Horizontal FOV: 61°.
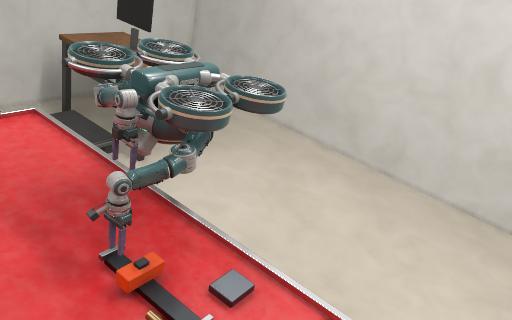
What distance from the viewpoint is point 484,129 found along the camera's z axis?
3.801 metres

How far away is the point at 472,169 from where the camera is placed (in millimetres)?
3944

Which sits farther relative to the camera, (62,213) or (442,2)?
(442,2)

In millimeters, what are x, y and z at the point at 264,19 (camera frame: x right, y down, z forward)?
(94, -1561, 4875)

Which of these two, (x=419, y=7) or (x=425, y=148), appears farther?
(x=425, y=148)

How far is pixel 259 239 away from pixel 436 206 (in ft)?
6.331

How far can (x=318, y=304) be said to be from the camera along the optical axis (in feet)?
4.631

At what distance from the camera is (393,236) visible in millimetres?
3480

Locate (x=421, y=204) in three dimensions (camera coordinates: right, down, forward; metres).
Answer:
(1.530, 0.411, 4.057)

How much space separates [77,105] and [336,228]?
286.9 centimetres

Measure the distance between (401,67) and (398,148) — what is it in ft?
2.566

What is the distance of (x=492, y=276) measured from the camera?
326.8 cm

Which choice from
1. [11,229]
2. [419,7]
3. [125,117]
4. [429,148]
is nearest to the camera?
[125,117]

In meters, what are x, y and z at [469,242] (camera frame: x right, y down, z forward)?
(1.767, 0.683, 3.632)

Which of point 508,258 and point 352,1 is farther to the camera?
point 352,1

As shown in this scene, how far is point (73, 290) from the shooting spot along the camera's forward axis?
129.1 centimetres

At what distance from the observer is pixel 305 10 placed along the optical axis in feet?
14.913

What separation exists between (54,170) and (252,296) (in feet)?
3.291

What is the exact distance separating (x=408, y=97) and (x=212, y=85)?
288.5cm

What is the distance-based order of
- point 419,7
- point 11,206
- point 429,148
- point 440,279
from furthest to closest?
1. point 429,148
2. point 419,7
3. point 440,279
4. point 11,206

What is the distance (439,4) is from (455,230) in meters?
1.944

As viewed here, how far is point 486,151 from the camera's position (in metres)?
3.836

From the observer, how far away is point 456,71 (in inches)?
150.40
